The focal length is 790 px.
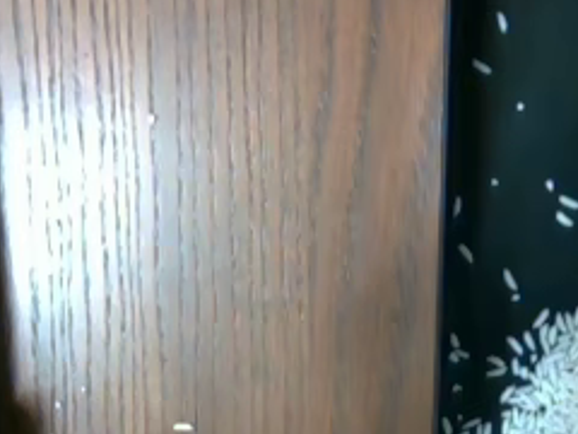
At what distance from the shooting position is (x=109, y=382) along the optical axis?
0.856ft

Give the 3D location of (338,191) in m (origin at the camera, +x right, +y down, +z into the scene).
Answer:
(0.015, -0.007, 0.252)

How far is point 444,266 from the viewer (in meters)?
0.25

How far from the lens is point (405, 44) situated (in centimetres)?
24.7

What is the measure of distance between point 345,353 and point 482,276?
50mm

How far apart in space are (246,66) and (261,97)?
11 mm

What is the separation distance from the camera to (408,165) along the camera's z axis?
9.86 inches

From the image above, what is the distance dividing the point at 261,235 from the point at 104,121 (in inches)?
2.45

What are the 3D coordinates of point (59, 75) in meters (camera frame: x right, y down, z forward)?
(-0.074, -0.045, 0.251)

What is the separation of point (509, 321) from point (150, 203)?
0.395 ft

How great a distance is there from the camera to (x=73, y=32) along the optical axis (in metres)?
0.25

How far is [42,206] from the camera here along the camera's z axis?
0.26 meters

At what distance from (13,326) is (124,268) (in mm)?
45

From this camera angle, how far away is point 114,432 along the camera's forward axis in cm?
26.3

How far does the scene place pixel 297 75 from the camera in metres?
0.25

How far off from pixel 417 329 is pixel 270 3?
0.368 ft

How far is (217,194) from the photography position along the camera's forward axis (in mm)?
253

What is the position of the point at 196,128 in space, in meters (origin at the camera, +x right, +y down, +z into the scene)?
(-0.030, -0.028, 0.251)
